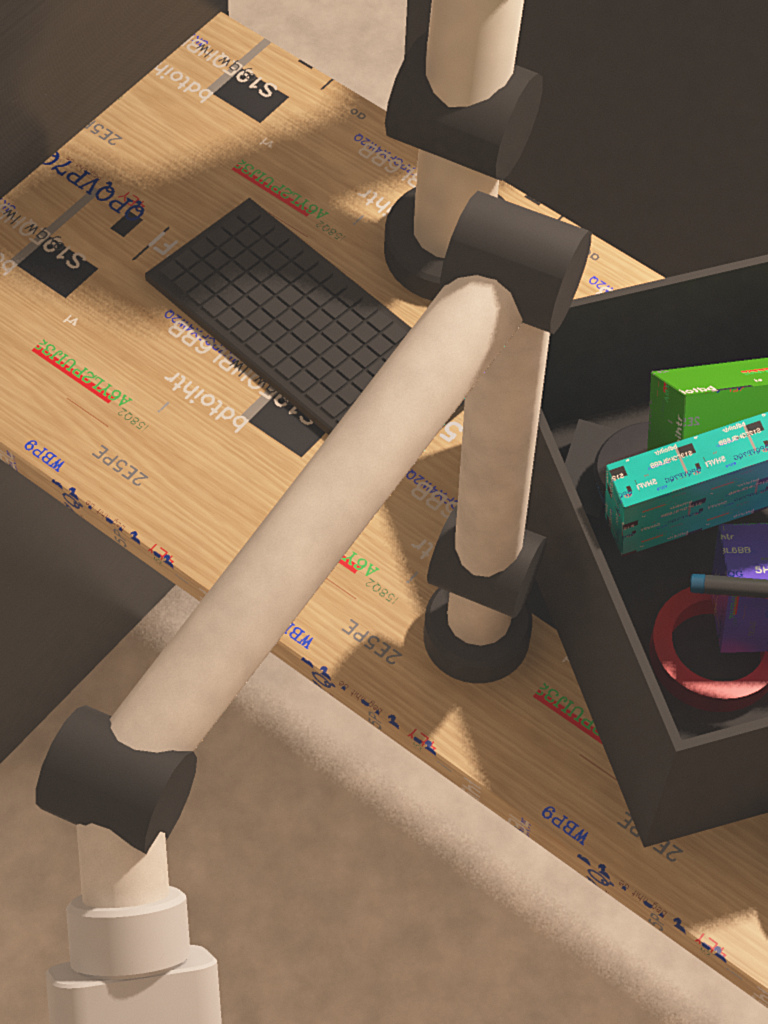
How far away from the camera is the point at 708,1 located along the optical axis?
215.1 centimetres

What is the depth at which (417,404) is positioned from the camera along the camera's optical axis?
1.238 meters

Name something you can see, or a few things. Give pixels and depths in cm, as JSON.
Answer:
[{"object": "keyboard", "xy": [282, 311], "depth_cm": 187.2}]

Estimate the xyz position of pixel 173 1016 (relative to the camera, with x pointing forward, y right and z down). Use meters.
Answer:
(1.224, -0.123, 0.295)

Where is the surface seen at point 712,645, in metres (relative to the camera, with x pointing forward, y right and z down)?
(1.717, 0.269, 0.109)

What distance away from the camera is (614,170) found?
243.4cm

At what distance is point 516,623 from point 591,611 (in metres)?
0.097

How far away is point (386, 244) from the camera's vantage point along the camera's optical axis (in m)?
1.902

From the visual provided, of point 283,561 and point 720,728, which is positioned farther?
point 720,728

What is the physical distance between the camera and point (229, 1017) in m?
2.503

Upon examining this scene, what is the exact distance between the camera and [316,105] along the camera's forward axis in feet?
6.655

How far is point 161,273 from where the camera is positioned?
1.894m

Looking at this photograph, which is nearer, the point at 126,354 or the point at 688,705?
the point at 688,705

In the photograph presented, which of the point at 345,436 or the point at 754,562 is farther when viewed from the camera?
the point at 754,562

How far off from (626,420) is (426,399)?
2.050 ft

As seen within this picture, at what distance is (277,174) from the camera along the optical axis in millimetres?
1980

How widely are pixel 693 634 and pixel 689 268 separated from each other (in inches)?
33.38

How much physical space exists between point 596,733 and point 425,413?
20.27 inches
